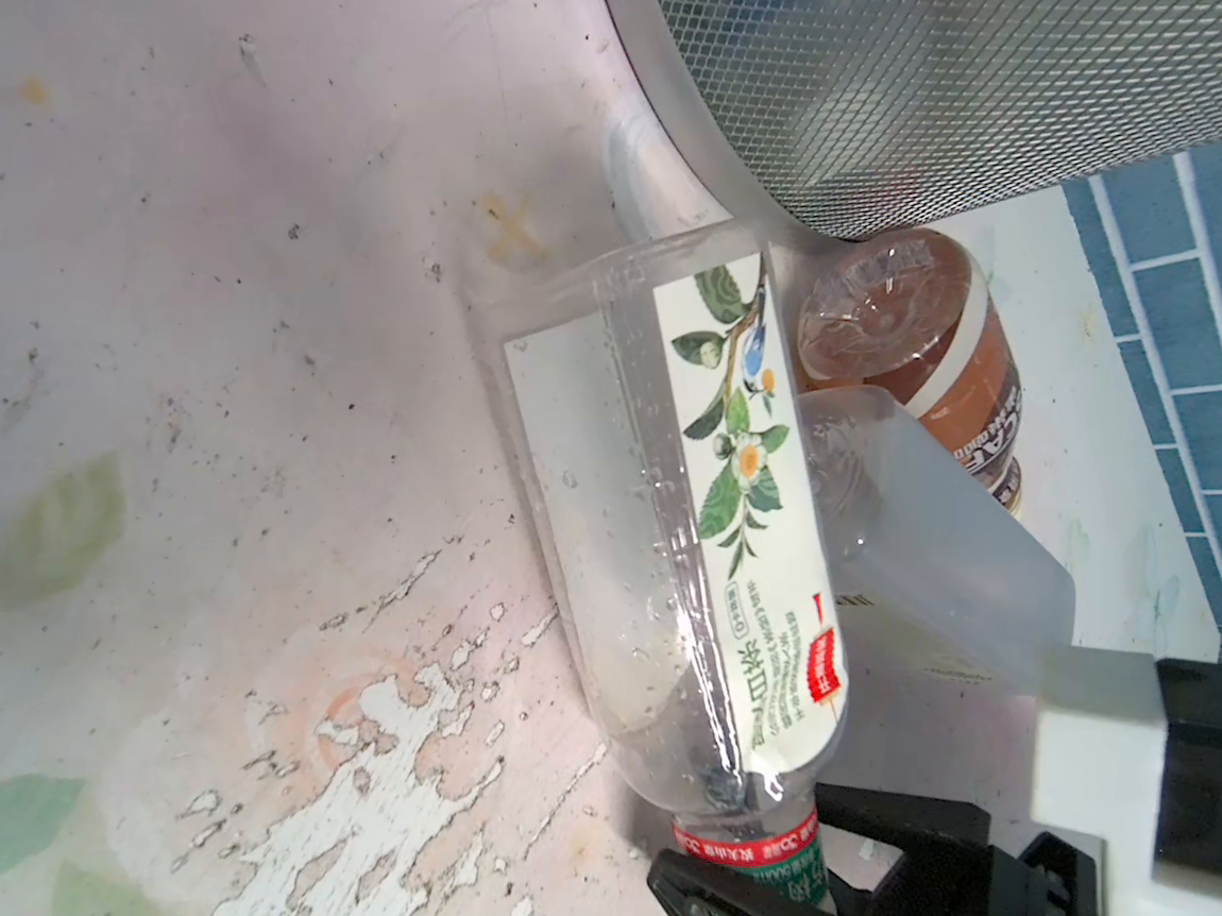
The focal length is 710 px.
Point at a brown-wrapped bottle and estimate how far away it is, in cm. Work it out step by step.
Position in the image: (898, 325)
Edge pixels: (819, 278), (1019, 397)
Size in the image = sqrt((1019 - 819)^2 + (397 - 278)^2) = 233 px
Physical size: about 8.1 cm
Depth = focal length * physical size / size in the image = 710 * 8.1 / 233 = 24.7 cm
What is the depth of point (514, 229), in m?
0.20
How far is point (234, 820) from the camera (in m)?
0.16
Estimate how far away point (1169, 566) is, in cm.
60.4
